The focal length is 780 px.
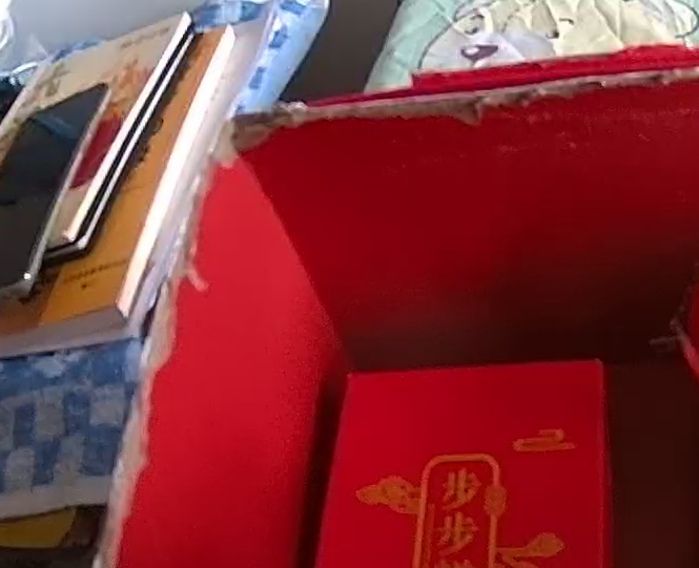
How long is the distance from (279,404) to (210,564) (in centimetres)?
6.0

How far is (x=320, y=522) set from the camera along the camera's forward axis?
9.14 inches

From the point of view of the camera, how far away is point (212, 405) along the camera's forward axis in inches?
7.07

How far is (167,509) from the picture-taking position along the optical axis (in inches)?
6.03

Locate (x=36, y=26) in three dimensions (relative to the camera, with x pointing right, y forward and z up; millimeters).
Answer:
(-314, 698, 257)

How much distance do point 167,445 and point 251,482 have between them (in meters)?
0.043

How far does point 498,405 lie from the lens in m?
0.222

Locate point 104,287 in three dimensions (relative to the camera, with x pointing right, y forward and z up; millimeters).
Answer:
(-123, 381, 2)

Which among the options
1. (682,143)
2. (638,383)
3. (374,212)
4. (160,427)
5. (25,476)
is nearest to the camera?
(160,427)

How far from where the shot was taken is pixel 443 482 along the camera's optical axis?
0.696ft

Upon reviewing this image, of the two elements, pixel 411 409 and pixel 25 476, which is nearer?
pixel 411 409

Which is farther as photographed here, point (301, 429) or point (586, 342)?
point (586, 342)

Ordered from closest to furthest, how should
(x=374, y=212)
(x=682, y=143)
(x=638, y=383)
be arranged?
1. (x=682, y=143)
2. (x=374, y=212)
3. (x=638, y=383)

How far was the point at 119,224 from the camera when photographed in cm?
41.2

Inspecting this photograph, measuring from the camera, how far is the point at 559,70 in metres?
0.184

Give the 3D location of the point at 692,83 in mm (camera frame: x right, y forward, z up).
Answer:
(80, 174, 52)

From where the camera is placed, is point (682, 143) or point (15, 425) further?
point (15, 425)

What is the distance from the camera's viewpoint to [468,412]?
22.4cm

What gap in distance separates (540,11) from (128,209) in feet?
0.850

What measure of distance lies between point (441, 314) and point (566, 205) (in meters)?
0.063

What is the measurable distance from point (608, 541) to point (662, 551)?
1.69 inches

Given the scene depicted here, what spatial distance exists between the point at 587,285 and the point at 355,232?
74 millimetres

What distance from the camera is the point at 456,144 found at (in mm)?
200
